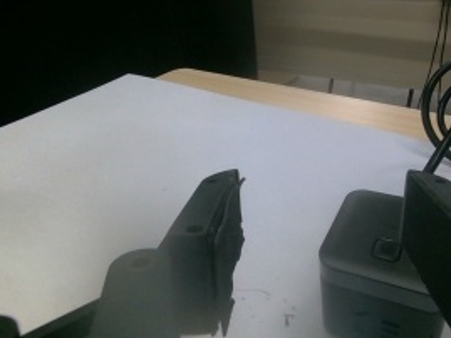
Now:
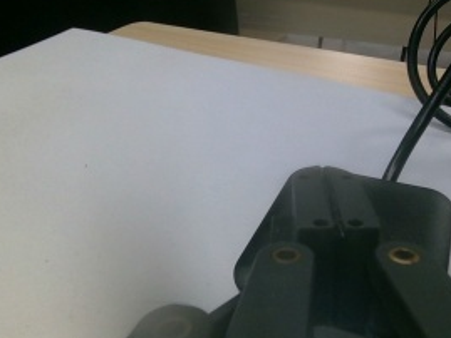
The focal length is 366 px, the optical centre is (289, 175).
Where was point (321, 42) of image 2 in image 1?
[331, 84]
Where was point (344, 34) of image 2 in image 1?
[354, 76]
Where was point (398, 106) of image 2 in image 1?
[414, 146]
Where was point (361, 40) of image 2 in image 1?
[370, 83]
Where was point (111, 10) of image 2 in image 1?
[148, 55]
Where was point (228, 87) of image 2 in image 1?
[272, 128]
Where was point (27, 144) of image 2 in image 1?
[111, 171]
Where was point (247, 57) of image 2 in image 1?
[282, 102]
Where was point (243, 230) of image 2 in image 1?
[300, 239]
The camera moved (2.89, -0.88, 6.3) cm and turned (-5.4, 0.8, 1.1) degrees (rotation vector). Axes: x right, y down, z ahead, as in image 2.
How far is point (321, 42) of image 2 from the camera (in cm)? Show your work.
In image 1: (331, 84)
Lens distortion: small
With the camera's turn undone = (331, 84) rotated by (5.4, -0.8, -1.1) degrees = (325, 46)
Parallax in x = 325 − 321 = 4 px, too small to triangulate
Depth by eye ≈ 154.9 cm
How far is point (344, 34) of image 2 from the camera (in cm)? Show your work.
In image 1: (354, 76)
Lens distortion: small
With the camera's turn undone = (354, 76) rotated by (5.4, -0.8, -1.1) degrees = (348, 37)
Parallax in x = 348 − 344 = 4 px, too small to triangulate
Depth by eye ≈ 147.4 cm
